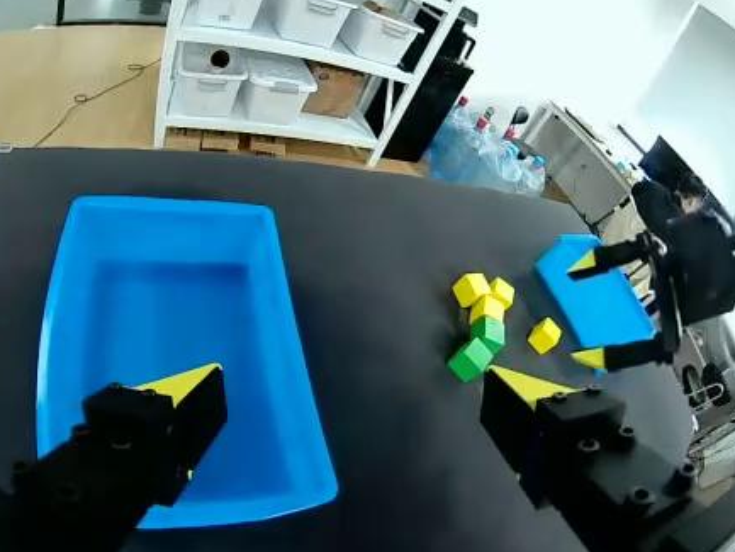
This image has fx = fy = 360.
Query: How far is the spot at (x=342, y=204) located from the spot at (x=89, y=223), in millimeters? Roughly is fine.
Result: I get 291 millimetres.
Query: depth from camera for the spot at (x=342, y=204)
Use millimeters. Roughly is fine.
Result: The spot at (x=342, y=204) sits about 434 millimetres away.
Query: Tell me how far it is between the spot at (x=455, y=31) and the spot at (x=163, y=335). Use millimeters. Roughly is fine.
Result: roughly 1868 millimetres
